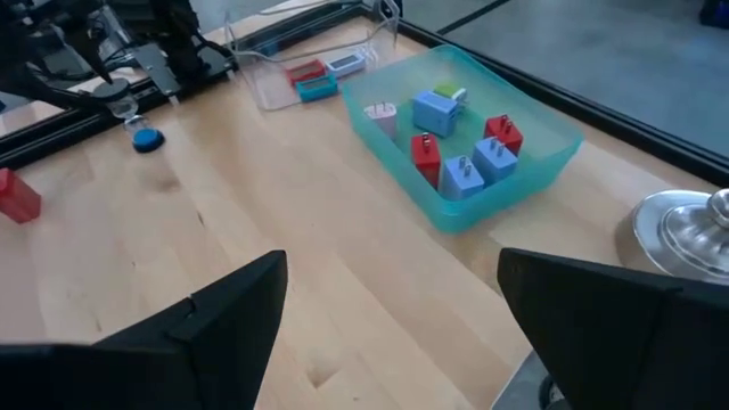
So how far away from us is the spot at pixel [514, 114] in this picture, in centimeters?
47.8 centimeters
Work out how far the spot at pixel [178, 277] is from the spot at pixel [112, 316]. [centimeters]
7.3 centimeters
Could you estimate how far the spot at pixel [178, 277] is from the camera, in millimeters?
409 millimeters
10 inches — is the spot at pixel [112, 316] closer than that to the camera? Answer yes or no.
no
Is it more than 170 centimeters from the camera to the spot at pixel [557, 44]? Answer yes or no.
yes
